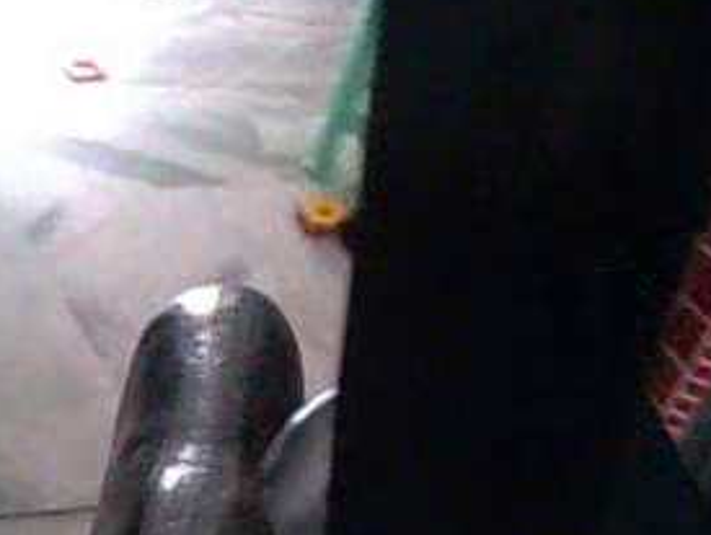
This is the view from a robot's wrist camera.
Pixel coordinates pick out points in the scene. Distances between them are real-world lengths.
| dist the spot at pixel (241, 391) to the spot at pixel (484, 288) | 3.5 cm. |
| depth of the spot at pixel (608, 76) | 5.3 cm. |
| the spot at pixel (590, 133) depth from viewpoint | 5.3 cm. |
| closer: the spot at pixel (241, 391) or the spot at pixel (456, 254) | The spot at pixel (456, 254). |
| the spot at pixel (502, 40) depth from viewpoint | 5.3 cm. |
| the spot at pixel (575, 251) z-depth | 5.5 cm. |
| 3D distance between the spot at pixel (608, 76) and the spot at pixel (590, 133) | 0.3 cm. |
